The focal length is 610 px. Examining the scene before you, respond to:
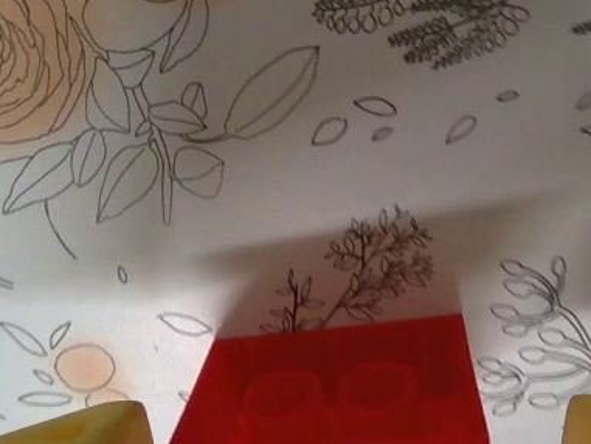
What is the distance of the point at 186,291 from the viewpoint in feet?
0.380

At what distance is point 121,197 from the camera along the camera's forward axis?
11.0 centimetres

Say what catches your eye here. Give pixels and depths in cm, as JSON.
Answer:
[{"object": "bench", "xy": [548, 180], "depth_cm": 9.8}]

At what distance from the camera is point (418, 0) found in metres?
0.089

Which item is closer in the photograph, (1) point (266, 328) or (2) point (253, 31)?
(2) point (253, 31)

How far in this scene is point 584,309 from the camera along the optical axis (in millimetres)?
106

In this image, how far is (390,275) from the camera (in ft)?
0.357

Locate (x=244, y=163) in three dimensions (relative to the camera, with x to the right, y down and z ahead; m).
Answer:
(-0.009, -0.010, 0.104)

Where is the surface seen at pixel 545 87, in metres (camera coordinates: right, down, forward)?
(0.039, -0.021, 0.092)

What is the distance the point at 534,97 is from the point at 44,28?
7.9 cm

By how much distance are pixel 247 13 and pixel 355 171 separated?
0.031 metres

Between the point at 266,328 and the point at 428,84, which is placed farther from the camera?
the point at 266,328

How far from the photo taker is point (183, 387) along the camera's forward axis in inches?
4.93

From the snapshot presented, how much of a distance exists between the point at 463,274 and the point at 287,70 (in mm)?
47

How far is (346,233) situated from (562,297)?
4.1 centimetres

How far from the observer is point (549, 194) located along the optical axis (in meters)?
0.098

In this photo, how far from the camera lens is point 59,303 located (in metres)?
0.121
